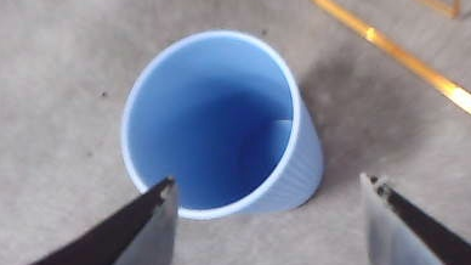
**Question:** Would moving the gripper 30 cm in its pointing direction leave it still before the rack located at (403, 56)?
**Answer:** No

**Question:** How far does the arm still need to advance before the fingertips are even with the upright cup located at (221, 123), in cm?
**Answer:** 18.0 cm

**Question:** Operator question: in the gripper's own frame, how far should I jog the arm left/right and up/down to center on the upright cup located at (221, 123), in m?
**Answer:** Left: 0.034 m and down: 0.061 m

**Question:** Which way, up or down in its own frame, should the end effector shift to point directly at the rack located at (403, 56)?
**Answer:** Down

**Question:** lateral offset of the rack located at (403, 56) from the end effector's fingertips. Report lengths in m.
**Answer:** Right: 0.074 m

